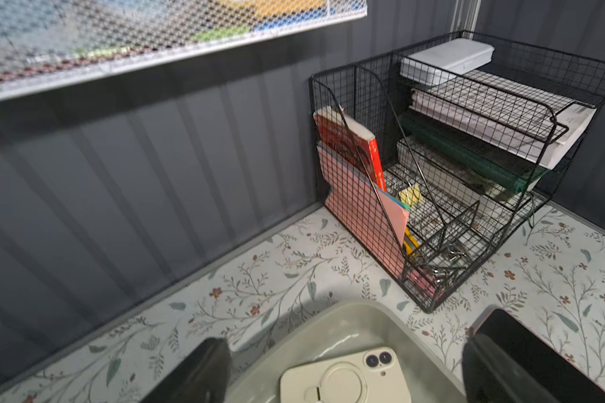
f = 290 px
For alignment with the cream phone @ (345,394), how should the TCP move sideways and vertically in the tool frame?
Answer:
right by 5 mm; down by 271 mm
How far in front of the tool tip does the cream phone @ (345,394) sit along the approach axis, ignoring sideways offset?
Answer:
140 mm
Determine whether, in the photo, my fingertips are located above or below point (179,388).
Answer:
above
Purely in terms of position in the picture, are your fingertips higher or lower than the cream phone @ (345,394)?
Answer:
higher
